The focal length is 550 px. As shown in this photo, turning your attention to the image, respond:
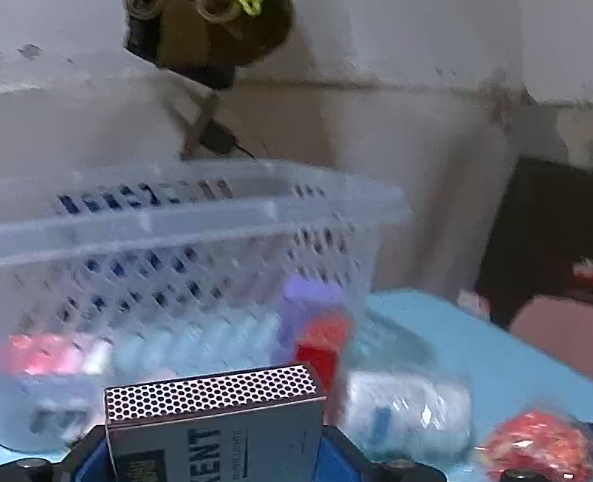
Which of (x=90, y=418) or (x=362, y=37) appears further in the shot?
(x=362, y=37)

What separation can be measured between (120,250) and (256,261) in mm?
73

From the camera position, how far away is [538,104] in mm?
1318

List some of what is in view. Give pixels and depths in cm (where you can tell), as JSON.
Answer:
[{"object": "cigarette pack", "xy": [215, 439], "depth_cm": 12.5}, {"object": "clear basket", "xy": [141, 232]}]

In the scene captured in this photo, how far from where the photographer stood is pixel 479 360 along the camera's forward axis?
1.316 ft

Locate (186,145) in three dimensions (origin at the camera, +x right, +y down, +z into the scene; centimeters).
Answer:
(-20.7, -18.6, 103.5)

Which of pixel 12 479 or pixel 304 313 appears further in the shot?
pixel 304 313

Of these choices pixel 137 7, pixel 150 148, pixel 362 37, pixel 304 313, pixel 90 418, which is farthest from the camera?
pixel 362 37

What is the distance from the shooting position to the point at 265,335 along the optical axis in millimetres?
302

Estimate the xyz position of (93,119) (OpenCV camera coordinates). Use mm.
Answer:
(-371, -236, 966)

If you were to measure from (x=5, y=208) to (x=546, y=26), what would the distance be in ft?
4.44

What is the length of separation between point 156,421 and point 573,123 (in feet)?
4.47

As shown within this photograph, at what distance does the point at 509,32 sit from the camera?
4.314ft

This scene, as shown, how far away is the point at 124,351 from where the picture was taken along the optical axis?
0.26 m

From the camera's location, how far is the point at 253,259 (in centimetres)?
28.0

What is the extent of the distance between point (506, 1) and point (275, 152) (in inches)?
30.81

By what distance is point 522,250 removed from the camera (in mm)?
1260

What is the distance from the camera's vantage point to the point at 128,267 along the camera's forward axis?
9.60 inches
